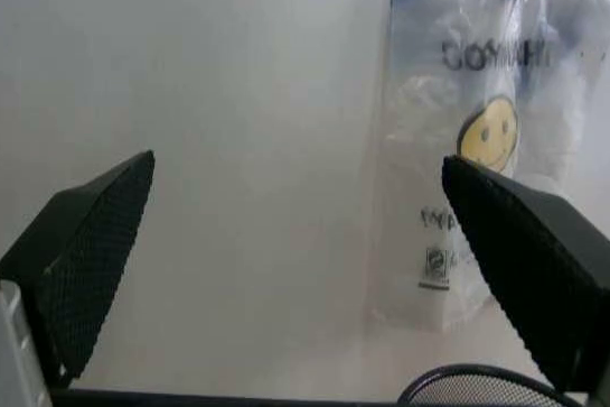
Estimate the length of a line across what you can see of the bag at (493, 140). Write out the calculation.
Actual size ~ 27.0 cm
Opposite edges: (382, 131), (578, 147)
Size in pixels = sqrt((578 - 382)**2 + (147 - 131)**2) = 197 px
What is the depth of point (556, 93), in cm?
46.7
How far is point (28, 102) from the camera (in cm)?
48.0
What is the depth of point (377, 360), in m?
0.573
